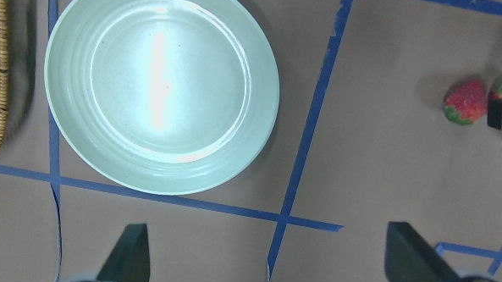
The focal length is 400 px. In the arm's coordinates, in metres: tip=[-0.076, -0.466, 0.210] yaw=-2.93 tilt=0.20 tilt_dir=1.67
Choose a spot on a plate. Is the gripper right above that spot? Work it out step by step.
Plate: pixel (162, 74)
Spot straight below the gripper: (260, 91)
Offset right in the picture ≈ -0.086 m
Offset up in the picture ≈ 0.012 m
Picture right, in the arm's axes = (cos(yaw), sin(yaw)) = (cos(-2.93), sin(-2.93)) = (-0.978, -0.210)
Picture up, in the arm's axes = (-sin(yaw), cos(yaw)) = (0.210, -0.978)
Move = offset right · picture right + offset up · picture up = -0.086 · (-0.978, -0.210) + 0.012 · (0.210, -0.978) = (0.087, 0.006) m
New position = tip + move = (-0.076, -0.466) + (0.087, 0.006) = (0.011, -0.460) m
Length of the move = √(0.087² + 0.006²) = 0.087 m
Lined up (within 0.02 m)? 0.087 ≥ 0.02, so no
